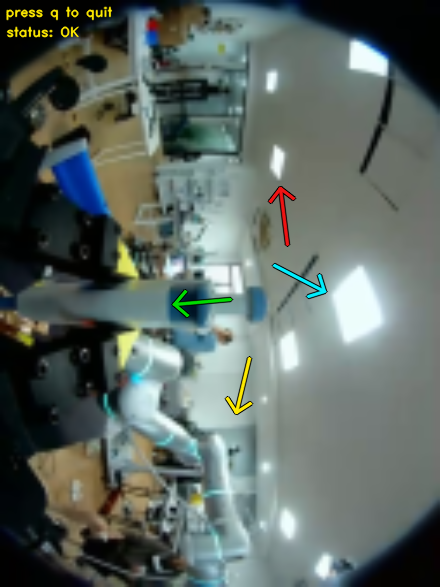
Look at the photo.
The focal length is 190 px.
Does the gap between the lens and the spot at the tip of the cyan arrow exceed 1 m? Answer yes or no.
yes

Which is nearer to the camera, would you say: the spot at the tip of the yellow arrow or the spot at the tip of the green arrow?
From the camera's viewpoint, the closer of the spot at the tip of the yellow arrow and the spot at the tip of the green arrow is the spot at the tip of the green arrow.

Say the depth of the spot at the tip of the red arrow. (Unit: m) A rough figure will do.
The camera is separated from the spot at the tip of the red arrow by 3.0 m.

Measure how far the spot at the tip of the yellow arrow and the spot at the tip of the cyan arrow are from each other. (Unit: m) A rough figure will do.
Straight-line distance, the spot at the tip of the yellow arrow to the spot at the tip of the cyan arrow: 4.2 m.

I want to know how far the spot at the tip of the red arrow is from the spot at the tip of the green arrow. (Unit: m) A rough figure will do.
distance from the spot at the tip of the red arrow to the spot at the tip of the green arrow is roughly 3.8 m

